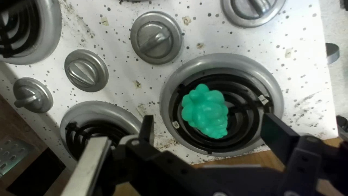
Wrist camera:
1. would the toy @ (205, 111) be more than 4 in across
no
2. For this photo, is the toy @ (205, 111) or the burner @ (221, 60) closer to the camera?
the toy
